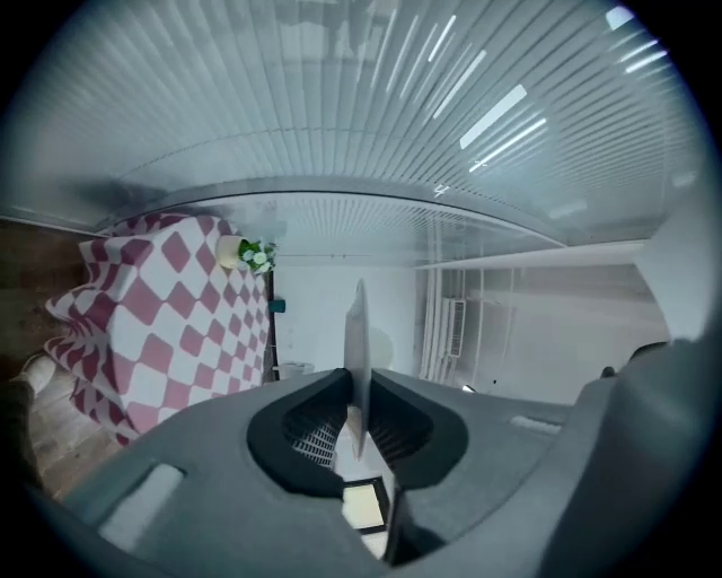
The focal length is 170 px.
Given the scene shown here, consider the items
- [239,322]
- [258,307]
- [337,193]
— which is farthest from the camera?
[258,307]

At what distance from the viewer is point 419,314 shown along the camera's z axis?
3062mm

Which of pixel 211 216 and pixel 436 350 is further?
pixel 436 350

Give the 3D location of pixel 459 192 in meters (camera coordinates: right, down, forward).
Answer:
(0.274, -0.262, 0.387)

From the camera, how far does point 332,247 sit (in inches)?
45.34

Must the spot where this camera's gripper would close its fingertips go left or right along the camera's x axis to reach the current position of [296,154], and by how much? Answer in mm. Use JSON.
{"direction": "left", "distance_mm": 131}

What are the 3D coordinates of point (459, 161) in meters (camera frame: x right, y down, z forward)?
(0.207, -0.260, 0.271)

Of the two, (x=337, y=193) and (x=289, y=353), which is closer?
(x=337, y=193)

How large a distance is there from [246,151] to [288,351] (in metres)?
3.01

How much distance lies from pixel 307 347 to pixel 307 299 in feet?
2.74

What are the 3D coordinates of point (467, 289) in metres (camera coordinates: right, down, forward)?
(1.790, 0.017, 2.528)

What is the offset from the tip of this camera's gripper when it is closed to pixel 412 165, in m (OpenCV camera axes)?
(0.105, -0.316, 0.197)

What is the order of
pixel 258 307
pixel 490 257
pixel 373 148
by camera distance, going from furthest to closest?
1. pixel 490 257
2. pixel 258 307
3. pixel 373 148

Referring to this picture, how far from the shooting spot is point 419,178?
35.7cm

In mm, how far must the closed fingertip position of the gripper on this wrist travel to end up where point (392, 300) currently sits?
2872

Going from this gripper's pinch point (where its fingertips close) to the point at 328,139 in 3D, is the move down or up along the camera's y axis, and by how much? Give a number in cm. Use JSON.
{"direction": "up", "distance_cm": 31.5}

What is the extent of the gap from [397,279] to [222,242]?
2.69 metres

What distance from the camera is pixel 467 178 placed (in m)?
0.32

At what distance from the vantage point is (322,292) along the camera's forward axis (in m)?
2.69

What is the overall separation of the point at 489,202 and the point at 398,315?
270.3 centimetres

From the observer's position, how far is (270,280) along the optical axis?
2.53 metres

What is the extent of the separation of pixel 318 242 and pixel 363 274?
5.937 feet

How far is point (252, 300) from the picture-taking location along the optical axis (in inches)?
26.98

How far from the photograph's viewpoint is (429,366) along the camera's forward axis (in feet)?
9.03

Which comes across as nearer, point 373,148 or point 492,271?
point 373,148

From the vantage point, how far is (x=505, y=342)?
70.38 inches

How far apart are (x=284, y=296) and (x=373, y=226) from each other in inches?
91.09
